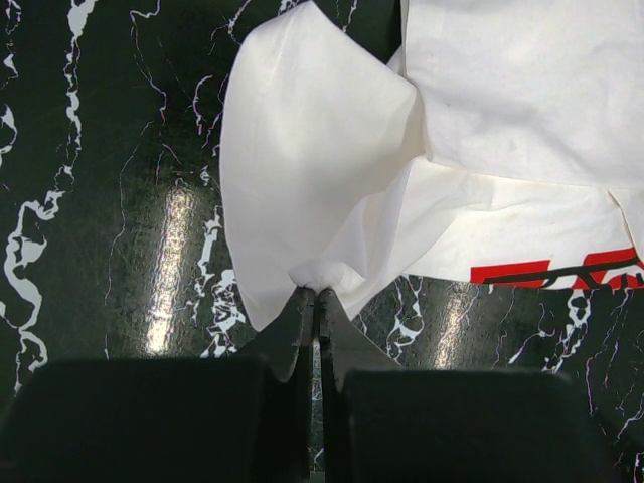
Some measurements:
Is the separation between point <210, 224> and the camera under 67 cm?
Yes

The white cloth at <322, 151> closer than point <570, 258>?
Yes

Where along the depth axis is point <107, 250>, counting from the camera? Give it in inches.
10.6 in

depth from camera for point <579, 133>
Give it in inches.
11.3 in

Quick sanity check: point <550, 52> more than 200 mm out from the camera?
Yes

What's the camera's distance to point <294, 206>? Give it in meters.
0.266 m

